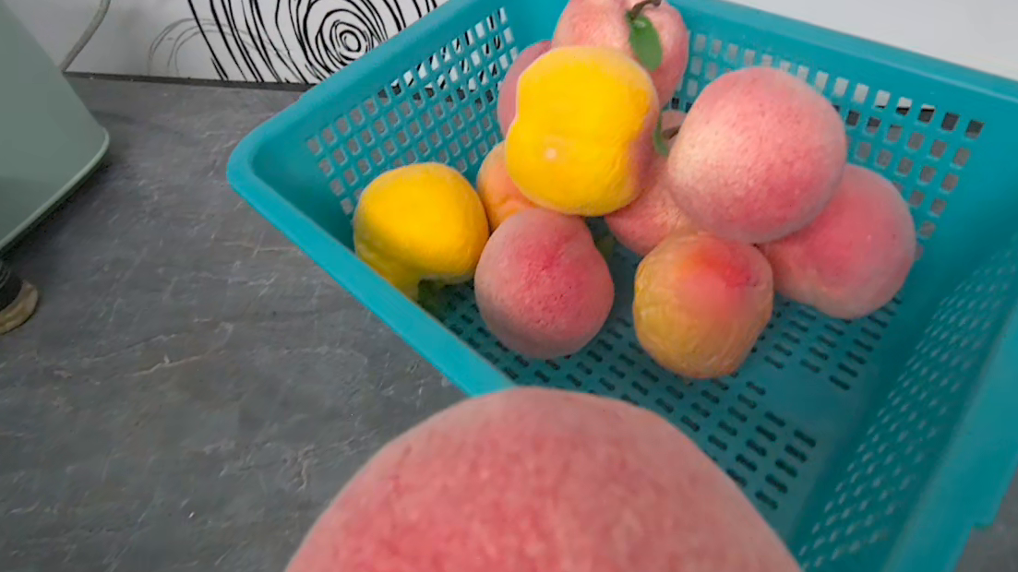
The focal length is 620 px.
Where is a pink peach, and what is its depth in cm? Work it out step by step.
Location: (756, 162)
Opposite edges: (686, 118), (829, 197)
Size in pixels = sqrt((829 - 686)**2 + (197 - 118)**2) = 163 px
True size ~ 6.5 cm
Depth = focal length * true size / size in pixels = 620 * 6.5 / 163 = 24.7 cm
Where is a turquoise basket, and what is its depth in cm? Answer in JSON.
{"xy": [1008, 158], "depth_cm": 28.9}
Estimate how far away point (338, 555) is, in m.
0.067
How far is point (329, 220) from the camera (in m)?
0.375
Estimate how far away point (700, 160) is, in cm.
25.8
